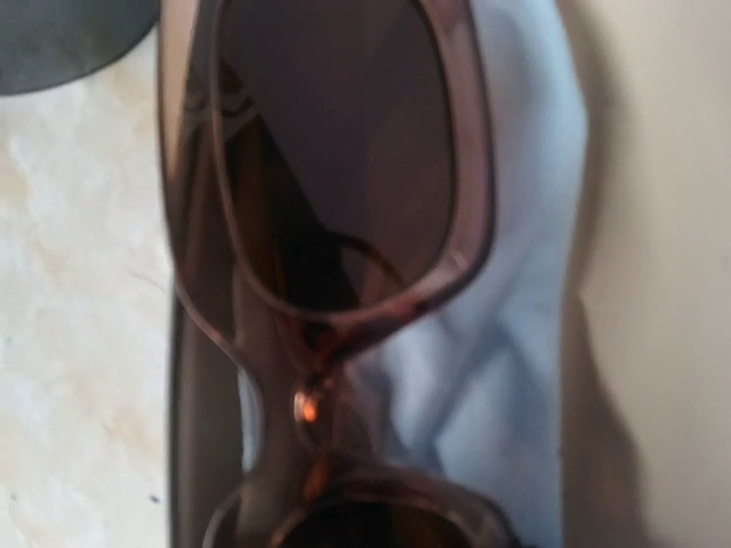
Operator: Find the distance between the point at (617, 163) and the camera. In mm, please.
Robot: Roughly 107 mm.
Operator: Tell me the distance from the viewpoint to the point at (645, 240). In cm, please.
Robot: Roughly 10.5 cm.
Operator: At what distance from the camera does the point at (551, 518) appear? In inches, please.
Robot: Roughly 3.9 in.
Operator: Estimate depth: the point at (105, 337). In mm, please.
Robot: Roughly 150 mm.
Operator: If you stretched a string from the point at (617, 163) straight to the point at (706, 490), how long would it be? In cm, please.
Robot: Roughly 6.8 cm.
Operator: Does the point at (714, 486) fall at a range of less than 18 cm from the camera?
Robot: Yes.
